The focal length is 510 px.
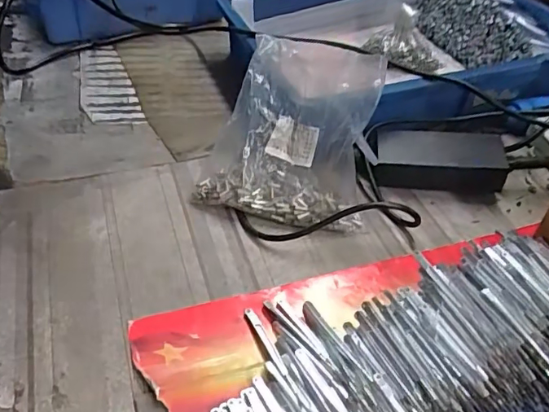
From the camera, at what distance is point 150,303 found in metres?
0.420

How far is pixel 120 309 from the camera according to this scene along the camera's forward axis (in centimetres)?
41.2

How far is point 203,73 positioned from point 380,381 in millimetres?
465

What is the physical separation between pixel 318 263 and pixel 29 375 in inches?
9.66

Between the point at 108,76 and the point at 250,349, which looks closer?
the point at 250,349

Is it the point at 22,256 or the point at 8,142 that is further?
the point at 8,142

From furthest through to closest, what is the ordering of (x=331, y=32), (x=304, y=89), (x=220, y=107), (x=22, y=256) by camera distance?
(x=331, y=32)
(x=220, y=107)
(x=304, y=89)
(x=22, y=256)

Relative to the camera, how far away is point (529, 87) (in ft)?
2.022

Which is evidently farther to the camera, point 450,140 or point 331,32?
point 331,32

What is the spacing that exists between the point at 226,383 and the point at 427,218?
25.7 centimetres

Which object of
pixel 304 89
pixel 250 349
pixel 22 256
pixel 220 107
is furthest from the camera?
pixel 220 107

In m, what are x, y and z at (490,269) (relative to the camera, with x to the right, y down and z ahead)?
(0.175, 0.052, 0.418)

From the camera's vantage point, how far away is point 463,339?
377 mm

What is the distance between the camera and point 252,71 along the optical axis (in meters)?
0.503

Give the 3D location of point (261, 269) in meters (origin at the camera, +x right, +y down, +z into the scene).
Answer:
(-0.012, 0.056, 0.453)

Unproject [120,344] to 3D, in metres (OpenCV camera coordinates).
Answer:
(-0.117, 0.105, 0.392)

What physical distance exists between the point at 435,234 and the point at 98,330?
0.315 metres

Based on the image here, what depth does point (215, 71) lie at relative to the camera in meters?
0.677

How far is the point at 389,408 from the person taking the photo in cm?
35.7

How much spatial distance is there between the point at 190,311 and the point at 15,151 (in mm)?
280

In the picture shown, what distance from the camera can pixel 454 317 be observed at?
387 millimetres

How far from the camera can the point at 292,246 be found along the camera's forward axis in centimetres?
47.2

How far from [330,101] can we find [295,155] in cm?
6.1
